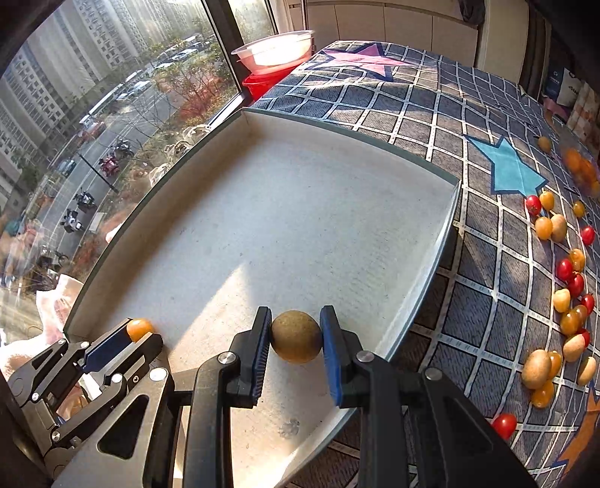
Looking through the camera, the spot at pixel [276, 116] is about 7.2 in away.
The distance between the lens and the spot at pixel [445, 134] is 7.2 in.
As far as I can tell, the spot at pixel [351, 96] is 9.1 in from the camera.
The spot at pixel [177, 381] has a depth from the camera of 2.6 in.
